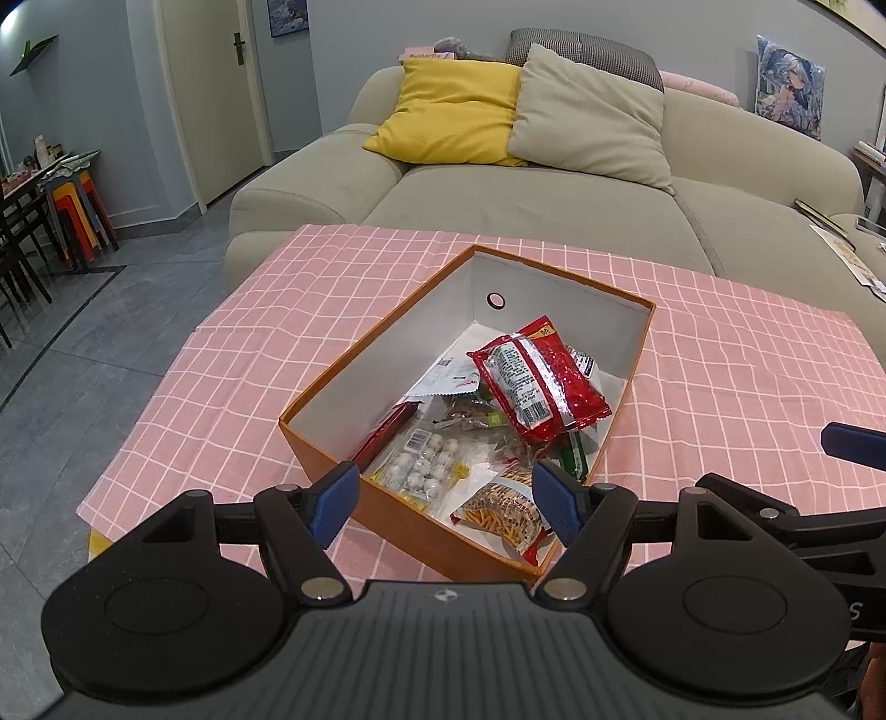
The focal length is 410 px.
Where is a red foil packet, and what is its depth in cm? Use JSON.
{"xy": [527, 368], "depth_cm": 35.6}
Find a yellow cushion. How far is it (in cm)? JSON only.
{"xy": [457, 108], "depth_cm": 93.7}
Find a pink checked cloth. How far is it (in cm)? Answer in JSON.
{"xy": [742, 373], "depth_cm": 44.5}
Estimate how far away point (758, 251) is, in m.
0.68
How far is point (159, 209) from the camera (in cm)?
176.5
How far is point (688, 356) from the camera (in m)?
0.47
